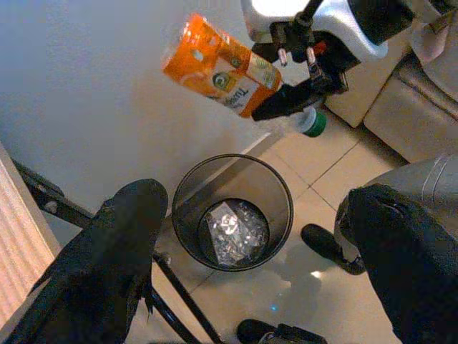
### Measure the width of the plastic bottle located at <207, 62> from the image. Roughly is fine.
5 centimetres.

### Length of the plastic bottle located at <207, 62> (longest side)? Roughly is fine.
9 centimetres.

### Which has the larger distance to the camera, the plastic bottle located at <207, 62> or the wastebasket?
The wastebasket.

